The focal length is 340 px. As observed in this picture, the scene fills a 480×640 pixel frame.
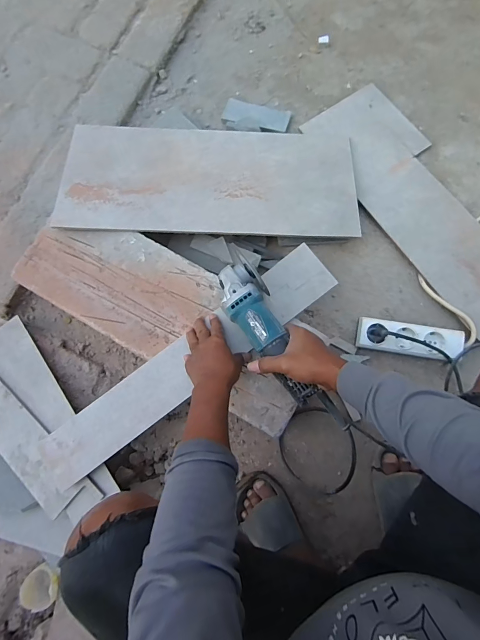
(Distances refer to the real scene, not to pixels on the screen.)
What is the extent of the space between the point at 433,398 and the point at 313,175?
53.1 cm

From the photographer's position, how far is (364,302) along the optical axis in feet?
2.334

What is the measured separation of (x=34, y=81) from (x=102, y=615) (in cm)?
104.6

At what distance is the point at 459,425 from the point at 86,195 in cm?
71.6

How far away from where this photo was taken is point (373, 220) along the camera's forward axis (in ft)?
2.397

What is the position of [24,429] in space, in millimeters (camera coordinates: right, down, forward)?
(-410, 208, 649)

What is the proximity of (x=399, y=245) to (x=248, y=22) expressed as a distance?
0.703m

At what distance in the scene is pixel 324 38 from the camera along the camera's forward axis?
2.715ft

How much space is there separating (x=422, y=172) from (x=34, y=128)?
871 mm

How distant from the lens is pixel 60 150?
770 millimetres

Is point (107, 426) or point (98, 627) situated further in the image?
point (107, 426)

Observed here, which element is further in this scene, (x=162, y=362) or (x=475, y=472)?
(x=162, y=362)

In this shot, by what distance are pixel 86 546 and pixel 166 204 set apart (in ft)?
1.875

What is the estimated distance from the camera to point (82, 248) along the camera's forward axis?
66.8 cm

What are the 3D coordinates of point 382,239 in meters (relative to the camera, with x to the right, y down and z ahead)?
(0.303, -0.173, 0.727)

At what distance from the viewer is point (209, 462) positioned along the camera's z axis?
375 mm

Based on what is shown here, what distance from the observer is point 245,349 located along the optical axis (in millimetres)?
603

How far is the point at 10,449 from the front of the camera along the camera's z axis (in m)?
0.642

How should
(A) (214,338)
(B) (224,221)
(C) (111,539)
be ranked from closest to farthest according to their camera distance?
(C) (111,539) → (A) (214,338) → (B) (224,221)

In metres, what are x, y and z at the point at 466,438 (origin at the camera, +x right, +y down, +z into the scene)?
(0.214, 0.112, 0.323)

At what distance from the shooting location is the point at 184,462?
37.6 centimetres

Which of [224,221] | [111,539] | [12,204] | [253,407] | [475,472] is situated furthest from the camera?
[12,204]

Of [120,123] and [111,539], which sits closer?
[111,539]
